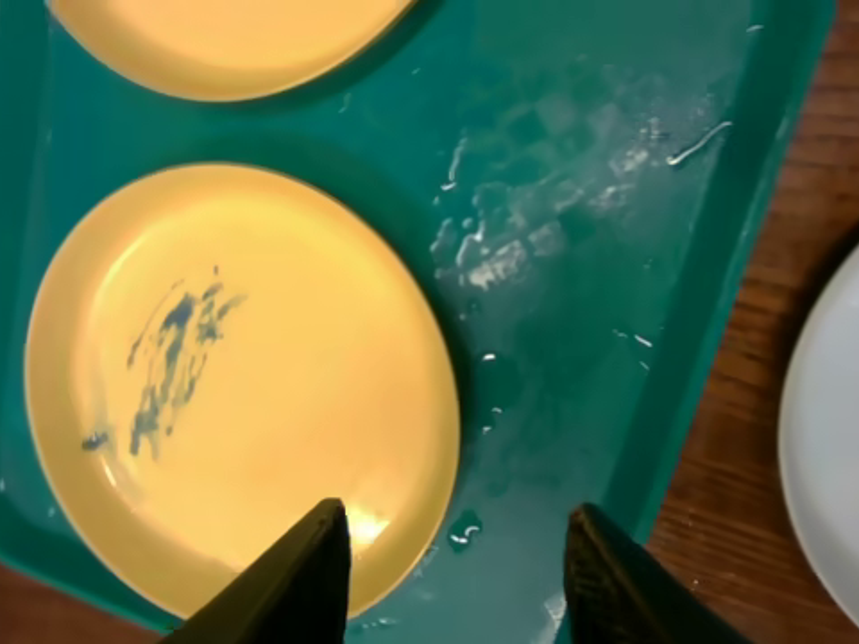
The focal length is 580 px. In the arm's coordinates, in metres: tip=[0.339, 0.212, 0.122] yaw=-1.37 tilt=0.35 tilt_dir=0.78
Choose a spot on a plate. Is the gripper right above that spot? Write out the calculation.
Plate: pixel (242, 387)
Going straight down, the gripper lands at: (522, 369)
Offset right in the image ≈ -0.115 m
Offset up in the image ≈ -0.013 m
Image right, in the arm's axes = (cos(yaw), sin(yaw)) = (cos(-1.37), sin(-1.37)) = (0.199, -0.980)
Image up, in the arm's axes = (-sin(yaw), cos(yaw)) = (0.980, 0.199)
Move = offset right × image right + offset up × image up = -0.115 × (0.199, -0.980) + (-0.013) × (0.980, 0.199) = (-0.036, 0.110) m
Target = tip + move = (0.339, 0.212) + (-0.036, 0.110) = (0.303, 0.322) m
Length of the move = √((-0.036)² + 0.110²) = 0.116 m
Lined up (within 0.02 m)? 0.116 ≥ 0.02, so no
